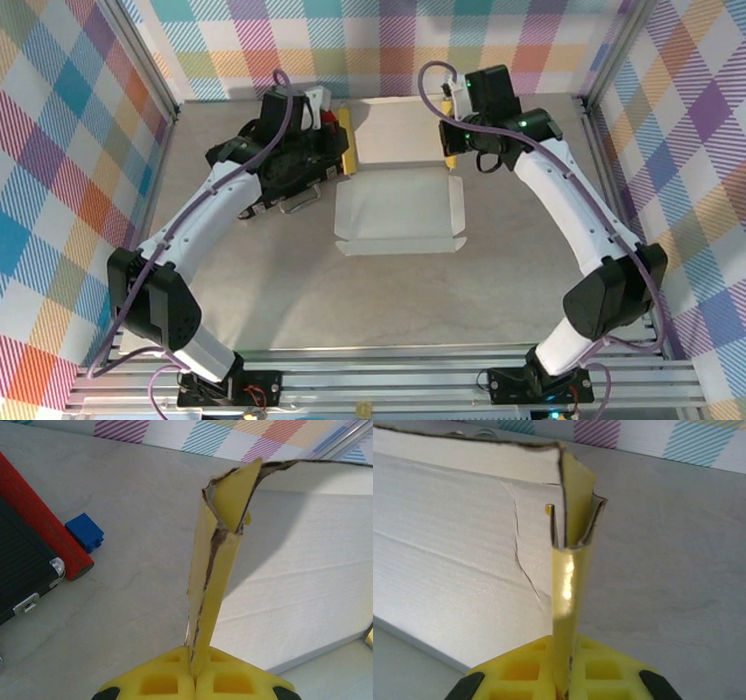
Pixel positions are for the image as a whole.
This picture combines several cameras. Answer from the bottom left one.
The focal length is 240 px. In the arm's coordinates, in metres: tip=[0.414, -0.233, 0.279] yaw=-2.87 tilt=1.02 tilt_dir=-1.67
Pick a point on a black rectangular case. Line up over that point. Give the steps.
Black rectangular case: pixel (18, 568)
Where the gripper would land: (86, 680)
Offset right in the image ≈ -0.091 m
Offset up in the image ≈ 0.097 m
Image right, in the arm's axes = (cos(yaw), sin(yaw)) = (cos(-2.87), sin(-2.87)) = (-0.963, -0.268)
Image up, in the arm's axes = (-sin(yaw), cos(yaw)) = (0.268, -0.963)
Move = offset right · image right + offset up · image up = -0.091 · (-0.963, -0.268) + 0.097 · (0.268, -0.963) = (0.114, -0.069) m
New position = tip + move = (0.414, -0.233) + (0.114, -0.069) = (0.528, -0.302) m
Distance to move = √(0.114² + (-0.069)²) = 0.133 m
Lined up before moving (within 0.02 m)? 0.133 ≥ 0.02, so no
